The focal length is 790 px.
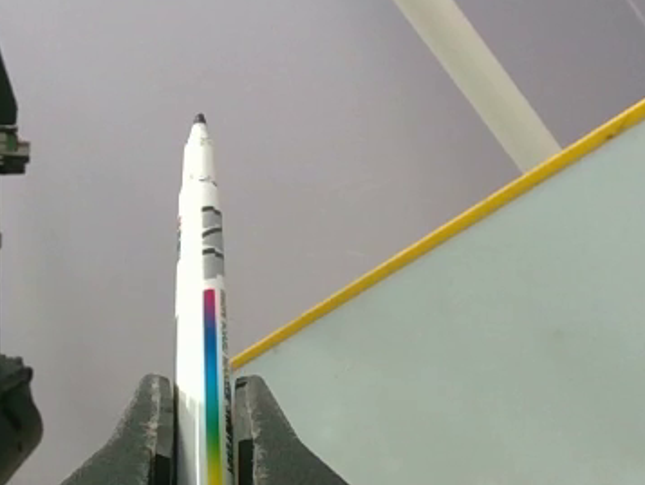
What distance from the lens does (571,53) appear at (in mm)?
881

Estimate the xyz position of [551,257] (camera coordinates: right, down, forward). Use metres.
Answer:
(0.090, 0.007, 0.330)

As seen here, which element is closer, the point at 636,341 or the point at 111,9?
the point at 636,341

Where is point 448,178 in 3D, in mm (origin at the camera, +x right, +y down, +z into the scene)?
(126, -64, 842)

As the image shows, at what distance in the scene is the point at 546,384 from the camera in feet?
1.112

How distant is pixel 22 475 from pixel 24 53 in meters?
0.409

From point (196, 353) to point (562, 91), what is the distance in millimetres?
806

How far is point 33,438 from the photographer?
0.410 m

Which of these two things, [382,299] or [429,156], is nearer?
[382,299]

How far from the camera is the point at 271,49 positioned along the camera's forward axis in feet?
2.611

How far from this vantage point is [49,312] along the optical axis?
73.7cm

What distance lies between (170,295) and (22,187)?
6.99 inches

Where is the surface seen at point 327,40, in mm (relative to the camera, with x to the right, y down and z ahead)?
(2, -200, 811)

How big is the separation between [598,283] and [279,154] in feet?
1.672

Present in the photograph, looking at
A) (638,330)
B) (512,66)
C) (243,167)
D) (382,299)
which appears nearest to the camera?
(638,330)

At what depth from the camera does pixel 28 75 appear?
2.408 ft

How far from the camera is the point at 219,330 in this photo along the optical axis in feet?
0.479

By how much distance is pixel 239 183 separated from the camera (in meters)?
0.786

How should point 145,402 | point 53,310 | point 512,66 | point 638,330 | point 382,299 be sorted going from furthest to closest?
point 512,66 > point 53,310 > point 382,299 > point 638,330 > point 145,402

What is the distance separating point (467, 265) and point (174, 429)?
0.252 m

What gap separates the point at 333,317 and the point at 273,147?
42.7cm

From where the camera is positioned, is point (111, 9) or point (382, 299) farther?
point (111, 9)

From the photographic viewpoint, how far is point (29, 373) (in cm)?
41.3
